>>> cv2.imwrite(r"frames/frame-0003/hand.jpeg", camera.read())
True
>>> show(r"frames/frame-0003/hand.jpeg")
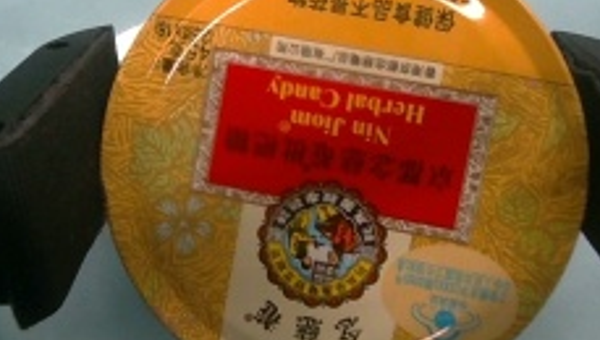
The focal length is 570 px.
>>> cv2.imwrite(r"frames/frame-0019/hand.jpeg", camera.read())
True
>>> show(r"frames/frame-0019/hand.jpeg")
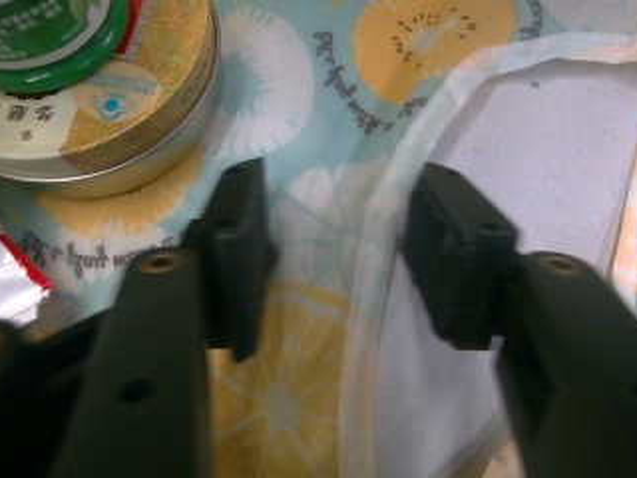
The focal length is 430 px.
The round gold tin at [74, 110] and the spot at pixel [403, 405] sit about 96 millimeters from each other.
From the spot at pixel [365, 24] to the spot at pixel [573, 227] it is 81 millimeters.
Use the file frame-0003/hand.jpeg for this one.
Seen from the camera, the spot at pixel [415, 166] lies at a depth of 74 millimeters.
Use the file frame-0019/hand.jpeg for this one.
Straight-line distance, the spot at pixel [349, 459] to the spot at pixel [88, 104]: 95 millimeters.
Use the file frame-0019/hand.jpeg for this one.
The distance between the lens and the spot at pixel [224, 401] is 95 millimeters.
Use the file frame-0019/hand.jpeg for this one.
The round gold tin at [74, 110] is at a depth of 90 millimeters.
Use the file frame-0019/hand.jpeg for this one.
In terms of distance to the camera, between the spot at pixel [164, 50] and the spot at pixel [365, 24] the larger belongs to the spot at pixel [365, 24].
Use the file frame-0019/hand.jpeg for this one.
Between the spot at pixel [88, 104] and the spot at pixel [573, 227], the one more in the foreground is the spot at pixel [88, 104].
